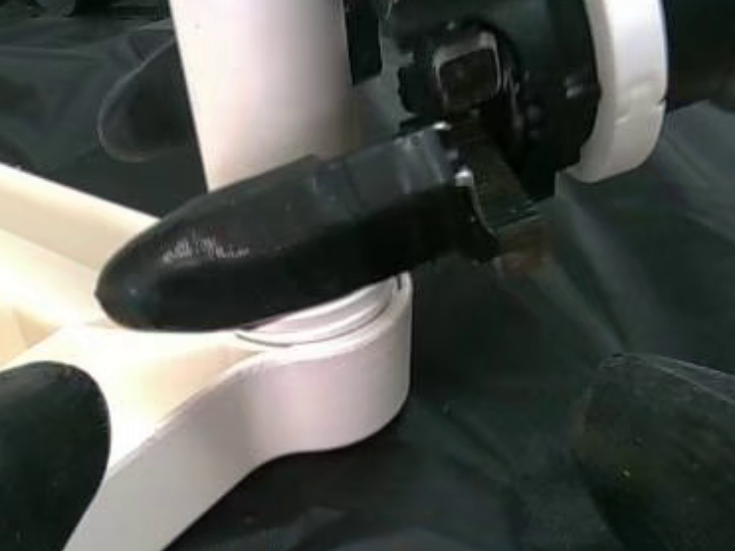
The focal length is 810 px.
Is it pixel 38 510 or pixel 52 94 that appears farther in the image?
pixel 52 94

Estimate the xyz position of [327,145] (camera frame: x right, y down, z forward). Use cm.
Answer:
(-0.8, -2.7, 17.0)

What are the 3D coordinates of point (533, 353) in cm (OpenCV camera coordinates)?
(4.5, 2.2, 22.5)

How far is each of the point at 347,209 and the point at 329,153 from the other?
3.0cm

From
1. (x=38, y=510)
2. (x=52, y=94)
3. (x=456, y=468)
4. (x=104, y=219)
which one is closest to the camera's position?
(x=38, y=510)

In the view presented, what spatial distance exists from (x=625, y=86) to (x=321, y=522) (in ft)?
0.362

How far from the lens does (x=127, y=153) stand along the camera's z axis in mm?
211

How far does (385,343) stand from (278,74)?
0.070 metres

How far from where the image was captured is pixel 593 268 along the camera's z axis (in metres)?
0.255

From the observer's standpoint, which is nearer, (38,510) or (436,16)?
(38,510)

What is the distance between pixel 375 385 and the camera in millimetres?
198

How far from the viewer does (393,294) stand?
0.649 ft

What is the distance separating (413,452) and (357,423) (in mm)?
16

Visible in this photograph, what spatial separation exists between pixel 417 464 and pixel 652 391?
0.115m

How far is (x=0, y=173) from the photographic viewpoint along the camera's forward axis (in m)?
0.291

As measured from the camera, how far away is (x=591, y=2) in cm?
14.9

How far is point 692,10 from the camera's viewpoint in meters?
0.155

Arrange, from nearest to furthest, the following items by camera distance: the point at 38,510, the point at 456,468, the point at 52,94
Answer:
the point at 38,510 < the point at 456,468 < the point at 52,94

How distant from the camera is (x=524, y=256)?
143mm

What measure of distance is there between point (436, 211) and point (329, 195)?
0.019 meters

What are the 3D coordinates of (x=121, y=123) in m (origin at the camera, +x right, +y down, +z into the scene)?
(-0.063, -0.039, 0.205)

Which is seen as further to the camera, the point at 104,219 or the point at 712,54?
the point at 104,219

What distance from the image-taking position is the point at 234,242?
0.147m
